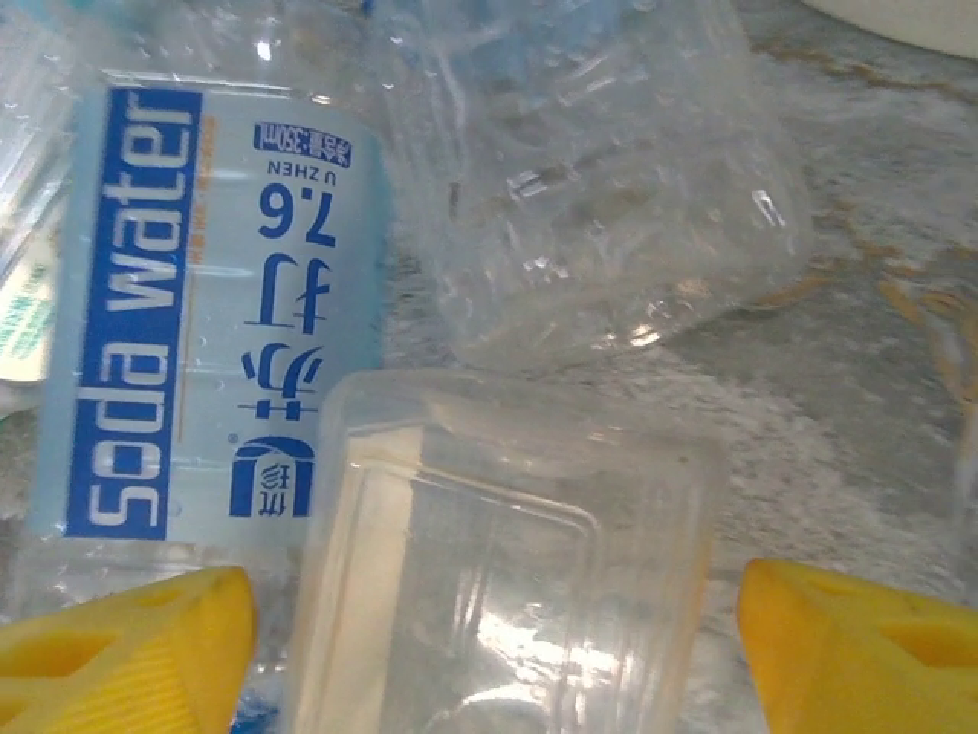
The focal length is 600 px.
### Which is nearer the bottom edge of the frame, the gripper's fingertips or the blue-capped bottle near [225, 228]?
the gripper's fingertips

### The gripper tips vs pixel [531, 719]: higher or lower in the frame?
higher

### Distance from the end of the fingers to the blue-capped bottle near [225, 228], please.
7.5 centimeters

